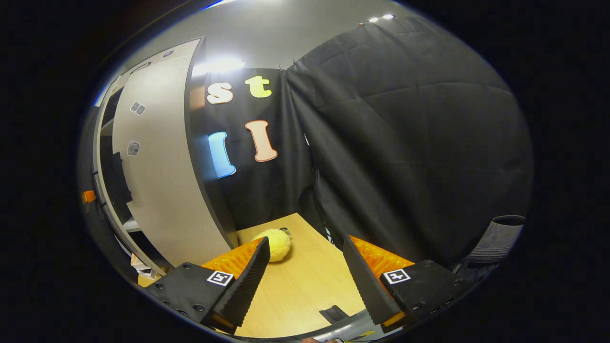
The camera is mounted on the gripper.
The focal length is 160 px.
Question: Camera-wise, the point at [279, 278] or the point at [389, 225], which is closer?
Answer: the point at [279, 278]

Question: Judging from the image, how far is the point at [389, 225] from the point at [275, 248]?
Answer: approx. 54.2 cm

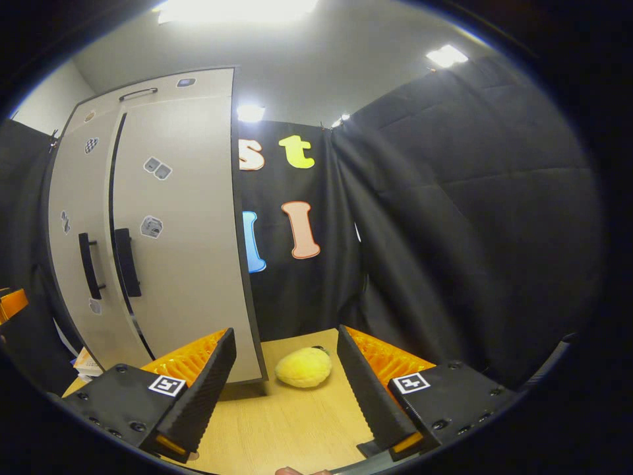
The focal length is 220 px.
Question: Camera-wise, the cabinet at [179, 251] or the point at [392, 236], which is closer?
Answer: the cabinet at [179, 251]

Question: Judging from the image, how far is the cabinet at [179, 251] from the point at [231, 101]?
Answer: approx. 38.0 cm

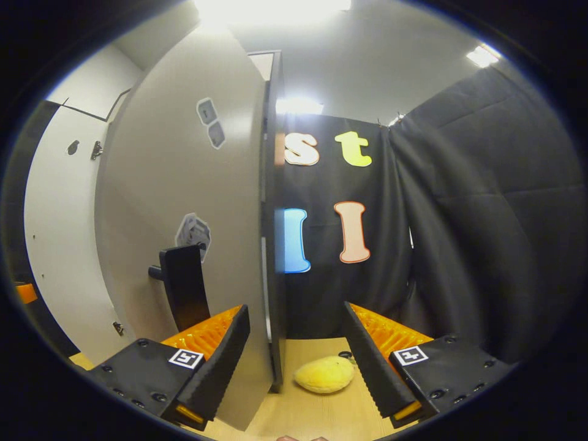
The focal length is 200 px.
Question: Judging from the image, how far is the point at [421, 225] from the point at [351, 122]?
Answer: approx. 81.9 cm

